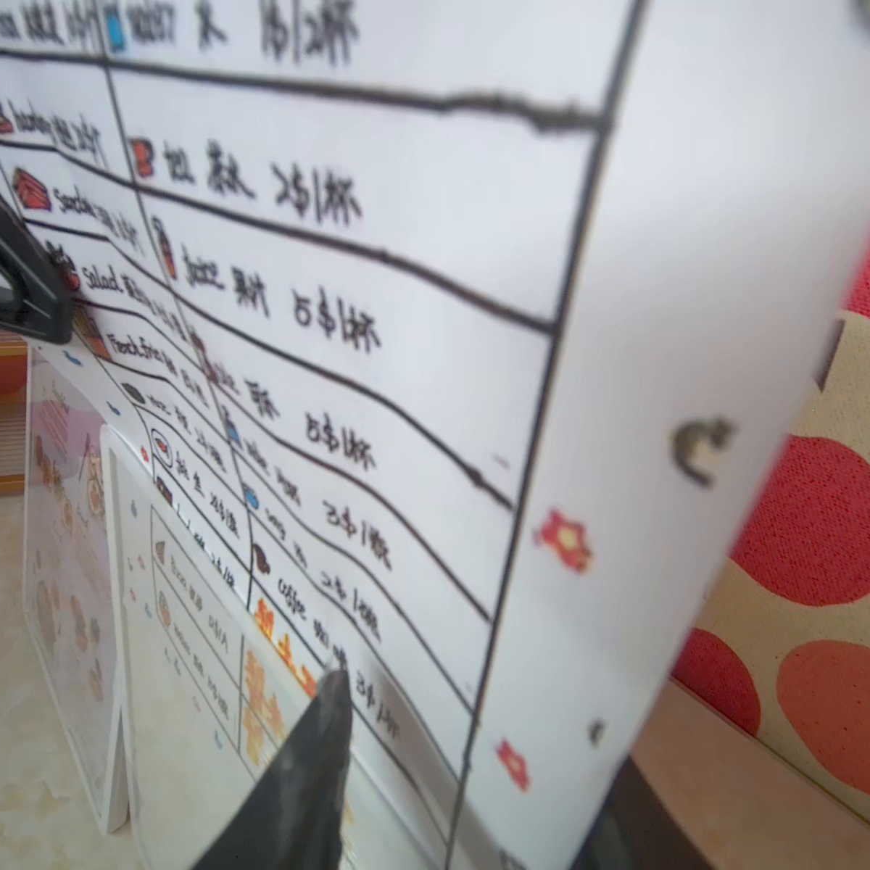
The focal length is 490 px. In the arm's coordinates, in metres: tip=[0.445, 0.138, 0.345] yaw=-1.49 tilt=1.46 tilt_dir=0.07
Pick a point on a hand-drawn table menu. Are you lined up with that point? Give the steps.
Hand-drawn table menu: at (457, 251)
Where the gripper would land, going straight down: (447, 697)
Gap right in the picture ≈ -0.008 m (measured parallel to the ground, though from here the point appears right of the landing spot)
Gap up in the picture ≈ 0.005 m
Picture right, in the arm's axes = (cos(yaw), sin(yaw)) = (cos(-1.49), sin(-1.49)) = (0.081, -0.997)
Picture up, in the arm's axes = (-sin(yaw), cos(yaw)) = (0.997, 0.081)
Move = gap right × picture right + gap up × picture up = -0.008 × (0.081, -0.997) + 0.005 × (0.997, 0.081) = (0.004, 0.008) m
Goal = tip + move = (0.445, 0.138) + (0.004, 0.008) = (0.449, 0.146) m
Length of the move = √(0.004² + 0.008²) = 0.009 m
Lined up (within 0.02 m)? 0.009 < 0.02, so yes
